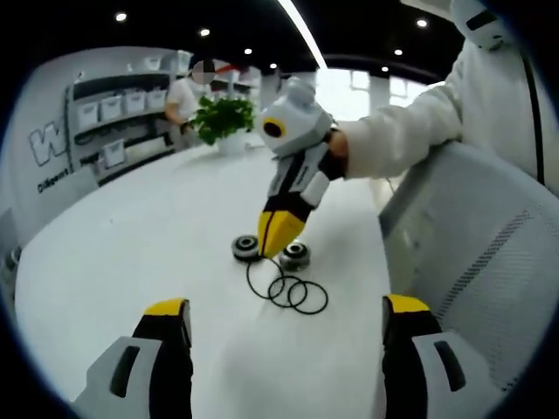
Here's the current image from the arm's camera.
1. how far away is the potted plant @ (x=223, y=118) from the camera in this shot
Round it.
Roughly 71 cm
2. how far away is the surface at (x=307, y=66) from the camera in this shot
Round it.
Roughly 378 cm
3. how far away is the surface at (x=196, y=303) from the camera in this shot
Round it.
Roughly 17 cm
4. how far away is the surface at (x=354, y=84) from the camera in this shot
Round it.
Roughly 368 cm
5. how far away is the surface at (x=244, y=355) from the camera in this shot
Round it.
Roughly 13 cm
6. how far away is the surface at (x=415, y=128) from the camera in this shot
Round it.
Roughly 21 cm
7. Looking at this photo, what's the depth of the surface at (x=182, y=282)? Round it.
Roughly 20 cm
